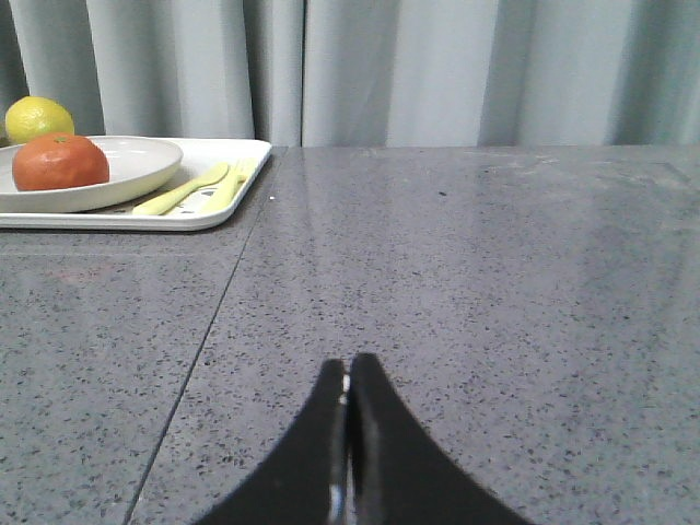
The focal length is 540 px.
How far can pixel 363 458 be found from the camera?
0.08 meters

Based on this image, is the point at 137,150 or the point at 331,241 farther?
the point at 137,150

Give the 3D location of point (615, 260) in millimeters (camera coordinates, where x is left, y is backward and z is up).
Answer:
(-191, -387, -8)

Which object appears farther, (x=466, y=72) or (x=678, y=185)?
(x=466, y=72)

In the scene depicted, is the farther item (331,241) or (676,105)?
(676,105)

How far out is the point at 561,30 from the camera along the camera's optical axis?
0.66m

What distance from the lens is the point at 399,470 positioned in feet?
0.23

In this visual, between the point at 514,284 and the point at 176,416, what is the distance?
222 mm

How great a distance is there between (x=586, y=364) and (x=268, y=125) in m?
0.54

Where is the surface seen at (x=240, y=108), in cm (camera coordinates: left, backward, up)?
(13.6, -68.6, 17.9)

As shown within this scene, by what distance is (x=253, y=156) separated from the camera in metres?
0.64

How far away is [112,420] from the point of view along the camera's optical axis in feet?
0.78

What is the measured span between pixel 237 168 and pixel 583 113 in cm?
45.2

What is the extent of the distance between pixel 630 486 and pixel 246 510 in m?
0.20

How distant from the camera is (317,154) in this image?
2.172 ft

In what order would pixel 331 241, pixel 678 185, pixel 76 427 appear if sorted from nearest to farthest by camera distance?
1. pixel 76 427
2. pixel 331 241
3. pixel 678 185

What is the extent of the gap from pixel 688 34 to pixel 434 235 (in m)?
0.49

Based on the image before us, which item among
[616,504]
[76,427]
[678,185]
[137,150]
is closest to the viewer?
[616,504]

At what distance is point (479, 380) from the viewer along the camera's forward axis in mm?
263

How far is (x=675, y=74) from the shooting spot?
68.7 centimetres

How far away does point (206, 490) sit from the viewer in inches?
8.00

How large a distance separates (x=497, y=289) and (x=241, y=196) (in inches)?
9.61

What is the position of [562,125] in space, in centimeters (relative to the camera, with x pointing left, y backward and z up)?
(-28.3, -71.0, 16.3)
